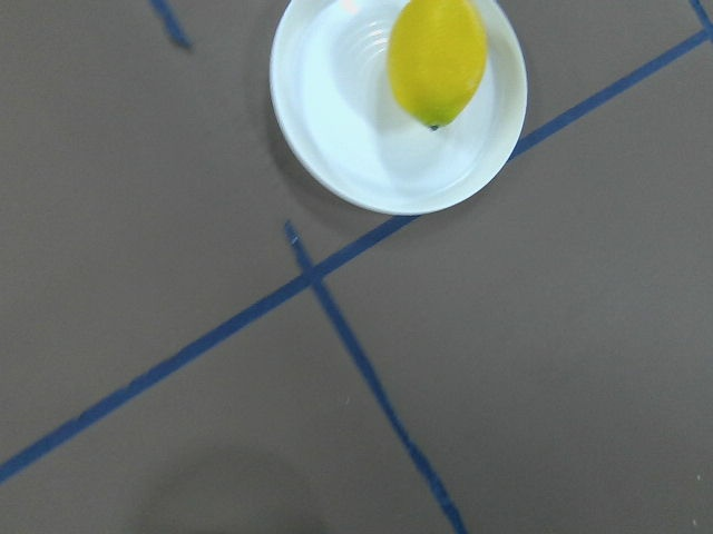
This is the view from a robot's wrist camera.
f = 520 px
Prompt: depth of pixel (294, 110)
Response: Close to 35.9 cm.

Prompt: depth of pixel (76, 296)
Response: Close to 32.9 cm.

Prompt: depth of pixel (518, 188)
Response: Close to 40.2 cm.

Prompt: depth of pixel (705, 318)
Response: Close to 43.3 cm.

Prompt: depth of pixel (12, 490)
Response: Close to 31.5 cm.

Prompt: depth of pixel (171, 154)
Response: Close to 34.6 cm.

